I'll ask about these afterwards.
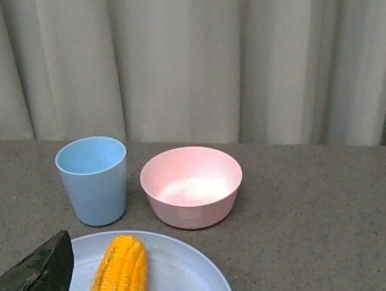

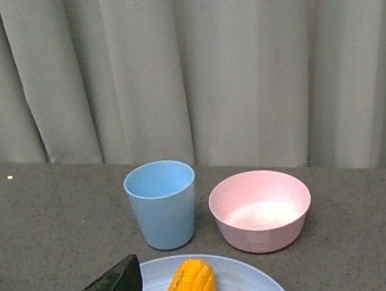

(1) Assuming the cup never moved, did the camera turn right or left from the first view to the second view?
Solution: left
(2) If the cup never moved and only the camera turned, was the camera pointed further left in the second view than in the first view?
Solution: yes
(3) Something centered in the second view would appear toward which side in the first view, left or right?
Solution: left
